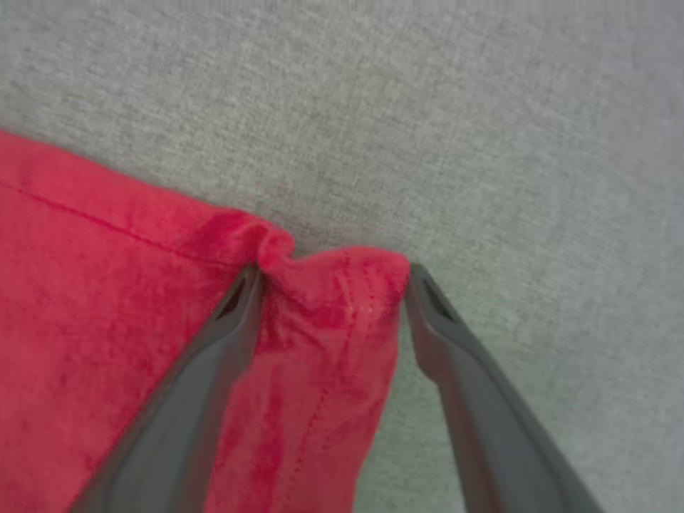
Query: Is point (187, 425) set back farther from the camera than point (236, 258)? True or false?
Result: False
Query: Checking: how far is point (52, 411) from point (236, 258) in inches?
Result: Best guess: 2.5 inches.
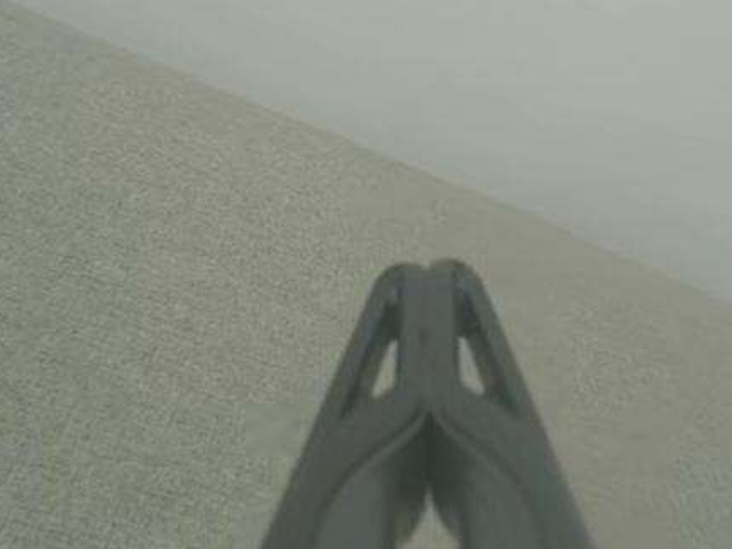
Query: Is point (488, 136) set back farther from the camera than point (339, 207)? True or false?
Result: True
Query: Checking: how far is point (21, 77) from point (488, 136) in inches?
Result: Best guess: 15.1 inches.
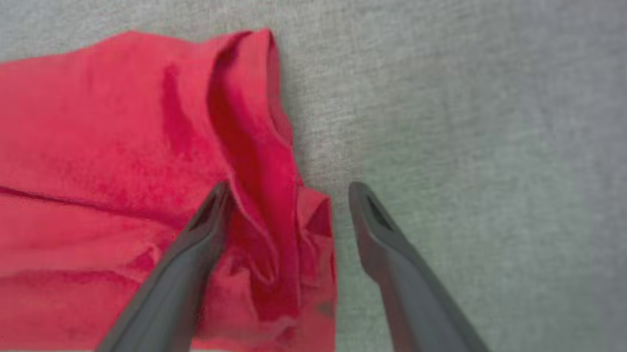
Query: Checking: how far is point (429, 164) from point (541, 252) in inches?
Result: Best guess: 1.9 inches.
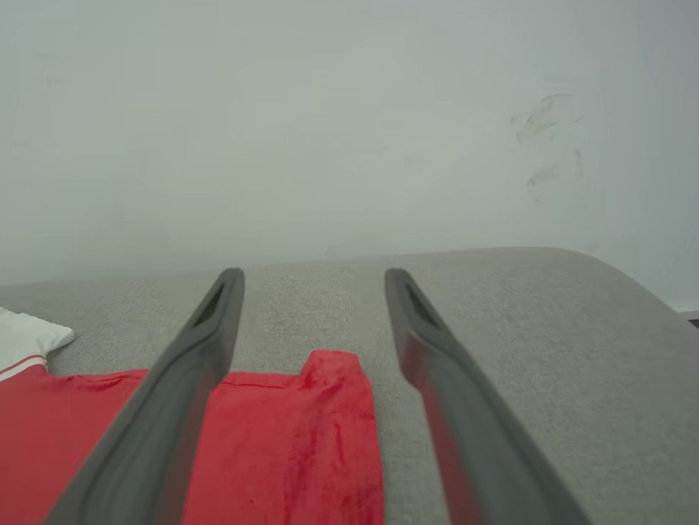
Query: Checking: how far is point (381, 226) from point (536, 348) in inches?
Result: Best guess: 14.5 inches.
